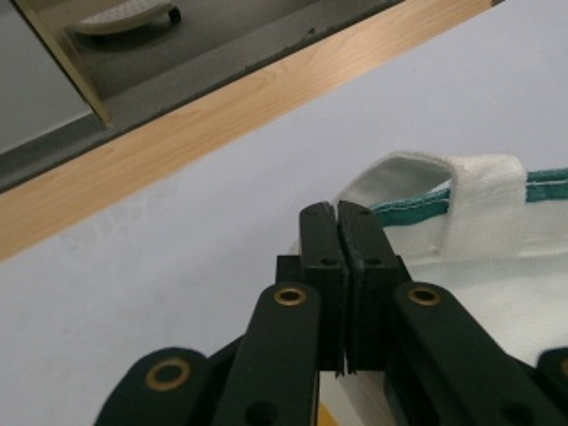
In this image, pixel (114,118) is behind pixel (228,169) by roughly 1.03 m.
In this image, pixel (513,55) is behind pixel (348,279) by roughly 0.23 m.
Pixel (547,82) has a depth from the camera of 0.29 m.
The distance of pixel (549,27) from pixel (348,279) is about 0.37 m.
